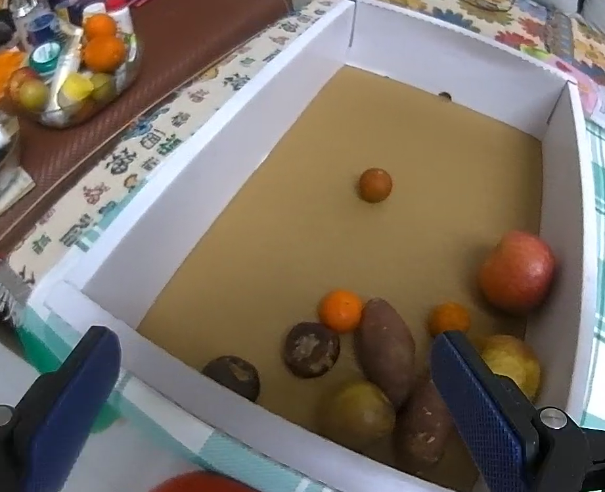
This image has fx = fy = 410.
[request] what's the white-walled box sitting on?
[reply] It's sitting on a surface covered with patterned cloths.
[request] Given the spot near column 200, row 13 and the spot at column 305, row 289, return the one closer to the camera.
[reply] The nearer one is the spot at column 305, row 289.
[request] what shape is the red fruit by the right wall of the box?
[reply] It's roughly round, like a ball.
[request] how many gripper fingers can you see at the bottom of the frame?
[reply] two
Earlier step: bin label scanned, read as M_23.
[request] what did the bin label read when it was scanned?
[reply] The bin label read M_23.
